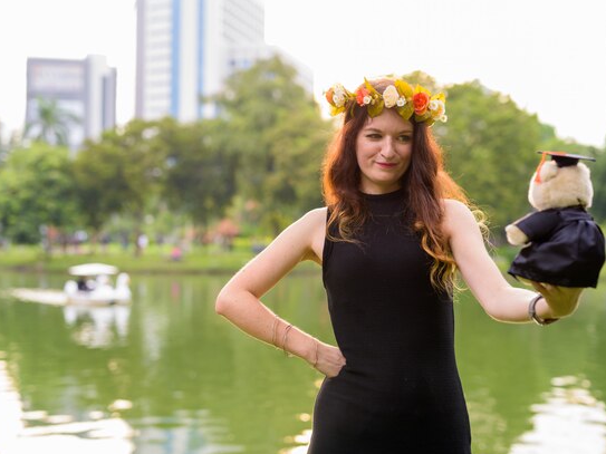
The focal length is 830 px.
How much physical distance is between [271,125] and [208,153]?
373cm

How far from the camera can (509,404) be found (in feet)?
25.8

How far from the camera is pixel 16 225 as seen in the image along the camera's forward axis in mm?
40616

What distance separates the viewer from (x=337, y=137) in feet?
7.63

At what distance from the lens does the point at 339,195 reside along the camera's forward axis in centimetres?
221

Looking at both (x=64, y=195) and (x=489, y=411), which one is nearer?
(x=489, y=411)

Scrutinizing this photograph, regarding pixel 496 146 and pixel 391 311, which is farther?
pixel 496 146

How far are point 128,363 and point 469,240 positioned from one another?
889 centimetres

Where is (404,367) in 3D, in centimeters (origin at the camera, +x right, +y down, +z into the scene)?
(25, 34, 203)

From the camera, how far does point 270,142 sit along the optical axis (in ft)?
130

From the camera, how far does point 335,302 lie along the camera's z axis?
7.03ft

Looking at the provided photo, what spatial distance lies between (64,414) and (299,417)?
2.07 metres

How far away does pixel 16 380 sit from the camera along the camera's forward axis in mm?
9069

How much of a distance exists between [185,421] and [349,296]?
17.5 feet

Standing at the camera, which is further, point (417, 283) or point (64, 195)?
point (64, 195)

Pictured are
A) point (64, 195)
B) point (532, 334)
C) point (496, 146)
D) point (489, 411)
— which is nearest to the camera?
point (489, 411)

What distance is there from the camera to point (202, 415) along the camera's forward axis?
24.0 feet

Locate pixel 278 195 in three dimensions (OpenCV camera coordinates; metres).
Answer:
(-1.15, -1.47, 39.03)

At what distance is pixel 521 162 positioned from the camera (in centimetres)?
3532

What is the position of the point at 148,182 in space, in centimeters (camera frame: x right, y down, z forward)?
(-794, -230, 4287)

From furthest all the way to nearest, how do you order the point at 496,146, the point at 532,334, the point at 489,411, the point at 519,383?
the point at 496,146 > the point at 532,334 > the point at 519,383 > the point at 489,411

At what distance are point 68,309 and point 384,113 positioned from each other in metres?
17.6

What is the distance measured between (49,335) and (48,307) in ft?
19.5
